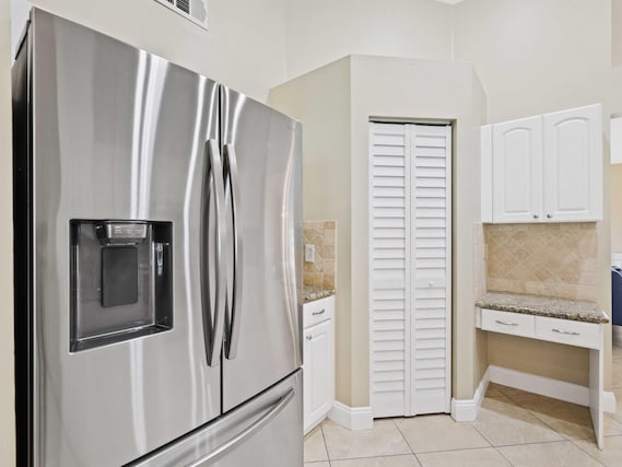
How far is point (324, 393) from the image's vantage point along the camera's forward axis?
7.73ft

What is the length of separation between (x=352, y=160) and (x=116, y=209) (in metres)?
1.77

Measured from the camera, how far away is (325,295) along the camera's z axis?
2.35 m

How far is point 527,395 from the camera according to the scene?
2917 mm

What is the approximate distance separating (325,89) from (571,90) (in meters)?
1.89

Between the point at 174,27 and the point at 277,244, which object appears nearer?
the point at 277,244

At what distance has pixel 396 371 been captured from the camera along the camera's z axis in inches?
98.5

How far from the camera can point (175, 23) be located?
2.01m

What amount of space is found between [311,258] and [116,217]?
183cm

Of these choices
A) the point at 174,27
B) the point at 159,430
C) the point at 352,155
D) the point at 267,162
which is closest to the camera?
the point at 159,430

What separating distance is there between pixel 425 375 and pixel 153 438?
80.7 inches

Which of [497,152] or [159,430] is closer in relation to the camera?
[159,430]

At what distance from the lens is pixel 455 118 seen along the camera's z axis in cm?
250

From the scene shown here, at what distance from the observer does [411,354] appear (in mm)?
2510

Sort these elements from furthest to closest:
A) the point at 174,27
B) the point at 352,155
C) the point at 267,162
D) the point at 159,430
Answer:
the point at 352,155 > the point at 174,27 > the point at 267,162 > the point at 159,430

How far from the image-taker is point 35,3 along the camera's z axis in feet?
4.49

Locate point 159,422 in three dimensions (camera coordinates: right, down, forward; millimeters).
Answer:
(-404, 503, 952)

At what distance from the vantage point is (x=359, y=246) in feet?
7.94

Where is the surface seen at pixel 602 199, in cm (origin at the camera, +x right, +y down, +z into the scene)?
(198, -23, 248)

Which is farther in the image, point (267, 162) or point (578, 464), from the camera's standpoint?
point (578, 464)

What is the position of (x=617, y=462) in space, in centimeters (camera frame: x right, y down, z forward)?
(172, 129, 206)

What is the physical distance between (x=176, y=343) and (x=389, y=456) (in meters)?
1.71

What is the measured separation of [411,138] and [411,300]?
112 cm
